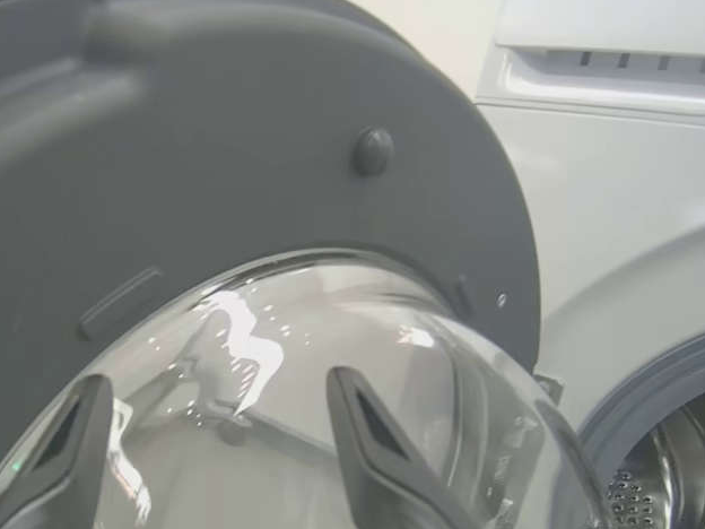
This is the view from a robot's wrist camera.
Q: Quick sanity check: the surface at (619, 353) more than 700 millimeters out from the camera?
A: No
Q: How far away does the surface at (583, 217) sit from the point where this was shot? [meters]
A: 0.421 meters
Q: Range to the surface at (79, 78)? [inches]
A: 4.4 inches
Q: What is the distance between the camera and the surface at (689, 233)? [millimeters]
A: 410 millimeters
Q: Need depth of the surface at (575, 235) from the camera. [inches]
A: 16.7 inches
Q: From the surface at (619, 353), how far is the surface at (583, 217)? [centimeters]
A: 10.0 centimeters
